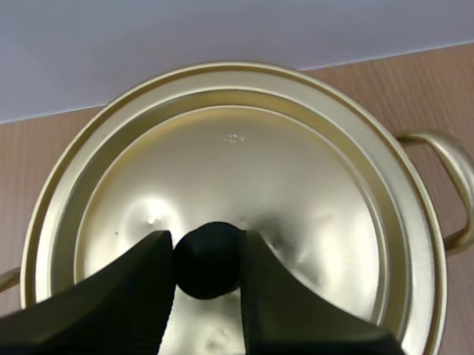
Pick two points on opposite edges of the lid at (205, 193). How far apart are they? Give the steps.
Actual size ≈ 16.9 cm
Endpoints: (53, 170), (434, 229)
Apparent size = √((434 - 53)² + (229 - 170)²) = 386 px
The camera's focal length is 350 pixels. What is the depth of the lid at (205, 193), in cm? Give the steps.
Distance from the camera = focal length · actual size / apparent size = 350 · 16.9 / 386 = 15.3 cm
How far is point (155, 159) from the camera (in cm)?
16.2
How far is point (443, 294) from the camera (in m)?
0.134
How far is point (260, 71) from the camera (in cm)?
16.2
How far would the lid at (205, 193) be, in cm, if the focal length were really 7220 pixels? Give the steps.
Distance from the camera = focal length · actual size / apparent size = 7220 · 16.9 / 386 = 316.1 cm
